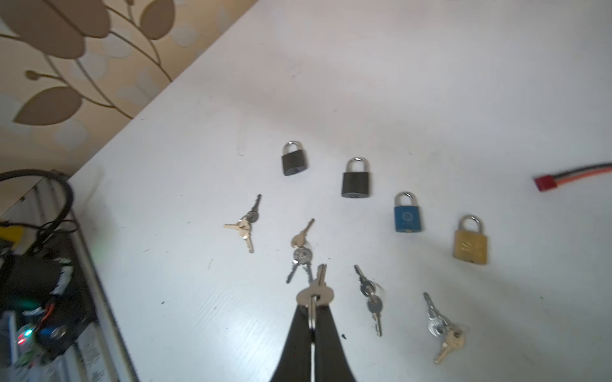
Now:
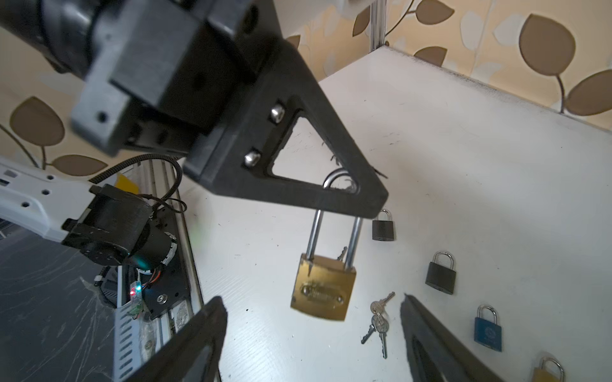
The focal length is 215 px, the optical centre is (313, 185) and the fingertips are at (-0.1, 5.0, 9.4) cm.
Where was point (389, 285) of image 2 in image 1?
[308, 214]
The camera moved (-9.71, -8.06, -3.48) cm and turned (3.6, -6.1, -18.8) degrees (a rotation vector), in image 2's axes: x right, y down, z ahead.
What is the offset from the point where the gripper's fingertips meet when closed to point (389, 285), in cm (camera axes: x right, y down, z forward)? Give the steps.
Same point in image 1: (308, 214)
Lens distortion: small
Without the rotation = (308, 214) rotated by (-3.6, 6.1, 18.8) degrees = (319, 228)
Parallax in x = 319 - 389 = -70 px
Pixels from centre = 319 - 313 = 6 px
Depth = (focal length × move right - pixels from centre × move ahead) / parallax = (215 × (-9.71) - 6 × (-3.48)) / (-70) = (-2087.65 - (-20.88)) / (-70) = -2066.77 / (-70) = 29.5 cm
Right of the camera ≈ 10.5 cm
Down from the camera ≈ 12.9 cm
Offset = (right, down, depth) - fingertips = (10.5, 12.9, 29.5) - (-0.1, 5.0, 9.4) = (10.6, 7.9, 20.1) cm
Is that point where the fingertips would close? no
